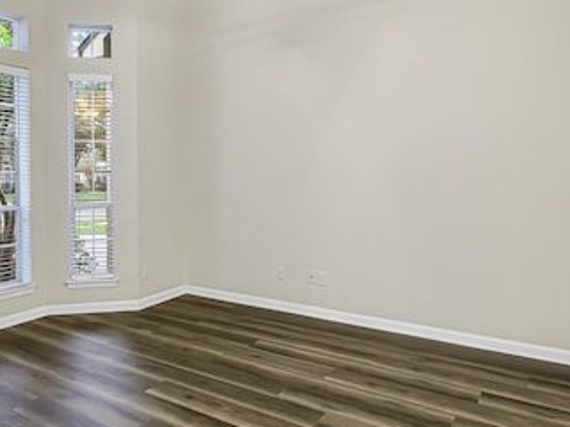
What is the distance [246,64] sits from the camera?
4.74 metres

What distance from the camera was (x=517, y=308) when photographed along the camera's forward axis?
3.84 metres

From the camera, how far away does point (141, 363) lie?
3.34 meters

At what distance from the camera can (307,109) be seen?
4480mm

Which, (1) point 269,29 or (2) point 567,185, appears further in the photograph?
(1) point 269,29

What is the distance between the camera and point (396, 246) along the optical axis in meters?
4.19

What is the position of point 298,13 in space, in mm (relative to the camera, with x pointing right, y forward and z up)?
(100, 4420, 1913)

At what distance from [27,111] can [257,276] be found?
2769 mm

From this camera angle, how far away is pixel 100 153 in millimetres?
4429

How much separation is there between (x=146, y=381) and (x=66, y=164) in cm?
230

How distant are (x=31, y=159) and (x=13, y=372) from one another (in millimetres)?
1934

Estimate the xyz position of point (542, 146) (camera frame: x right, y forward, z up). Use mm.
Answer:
(1769, 3666, 493)

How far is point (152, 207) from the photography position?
4.74 m

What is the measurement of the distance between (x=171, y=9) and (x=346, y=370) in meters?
3.89

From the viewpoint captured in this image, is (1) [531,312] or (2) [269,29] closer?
(1) [531,312]

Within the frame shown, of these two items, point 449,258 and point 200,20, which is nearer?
point 449,258

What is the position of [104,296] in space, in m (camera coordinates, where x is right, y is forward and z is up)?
(-1.81, 4.49, -0.82)

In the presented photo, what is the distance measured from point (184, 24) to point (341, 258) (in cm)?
302

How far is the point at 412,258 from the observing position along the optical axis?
4.14 m

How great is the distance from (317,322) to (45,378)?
7.81 ft

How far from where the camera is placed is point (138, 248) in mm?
4592
